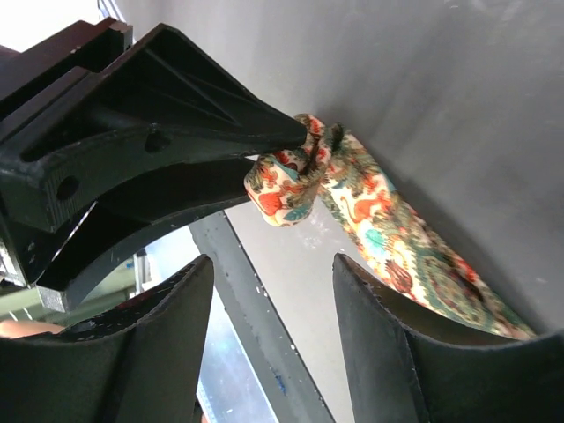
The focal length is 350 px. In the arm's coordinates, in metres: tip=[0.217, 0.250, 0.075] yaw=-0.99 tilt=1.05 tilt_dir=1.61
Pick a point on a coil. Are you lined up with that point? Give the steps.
Coil: at (284, 187)
Going straight down, the gripper lands at: (363, 229)
Gap right in the picture ≈ -0.011 m
Gap up in the picture ≈ 0.027 m
Picture right, in the arm's axes = (cos(yaw), sin(yaw)) = (cos(-0.99), sin(-0.99)) = (0.549, -0.836)
Picture up, in the arm's axes = (-sin(yaw), cos(yaw)) = (0.836, 0.549)
Move = gap right × picture right + gap up × picture up = -0.011 × (0.549, -0.836) + 0.027 × (0.836, 0.549) = (0.017, 0.024) m
Goal = tip + move = (0.217, 0.250) + (0.017, 0.024) = (0.234, 0.274) m
Length of the move = √(0.017² + 0.024²) = 0.029 m
Lined up (within 0.02 m)? 0.029 ≥ 0.02, so no
